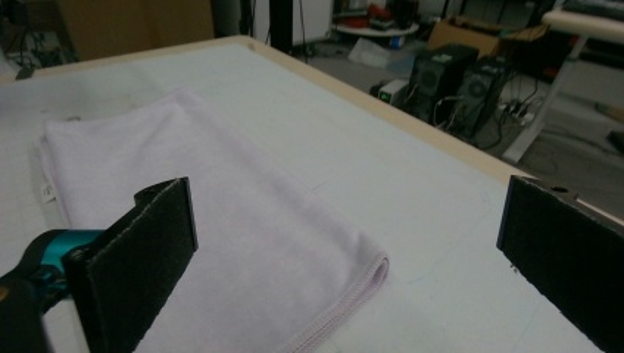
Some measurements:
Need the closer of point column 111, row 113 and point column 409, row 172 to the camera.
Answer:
Point column 409, row 172.
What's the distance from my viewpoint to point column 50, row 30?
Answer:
1.81 m.
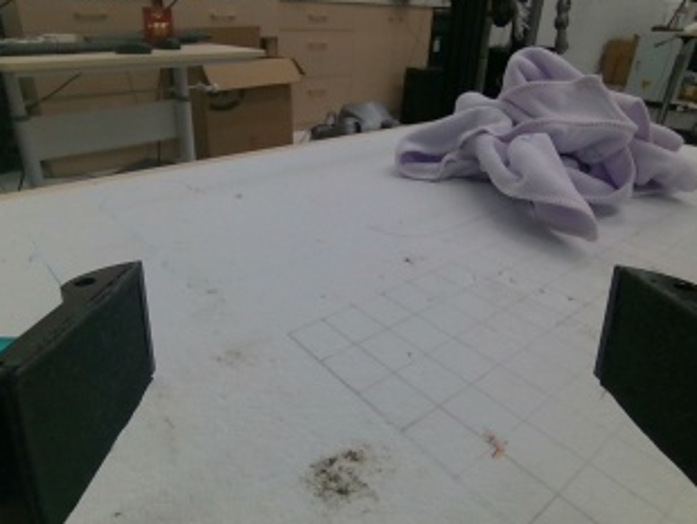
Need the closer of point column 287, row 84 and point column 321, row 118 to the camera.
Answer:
Point column 287, row 84.
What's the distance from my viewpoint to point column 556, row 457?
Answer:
0.17 m.
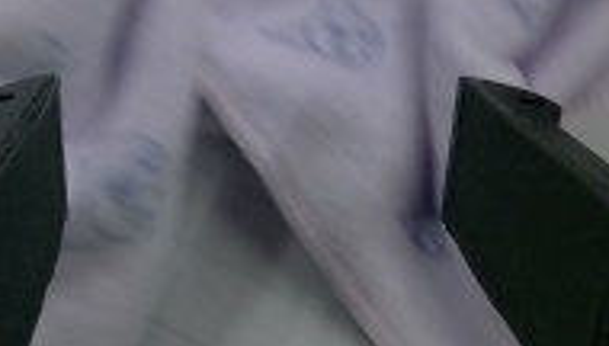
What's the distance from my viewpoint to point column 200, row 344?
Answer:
0.17 m.
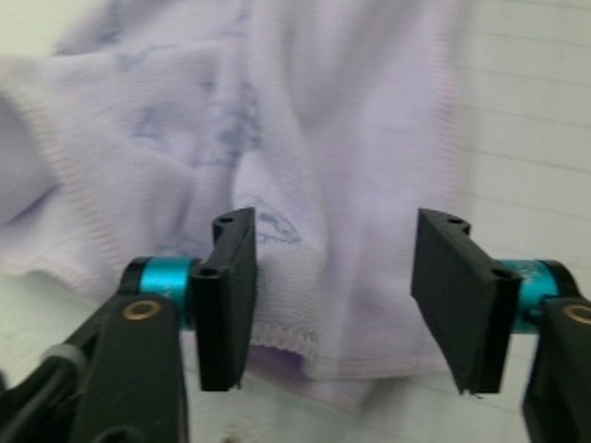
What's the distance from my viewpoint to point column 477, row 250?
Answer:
0.08 m.
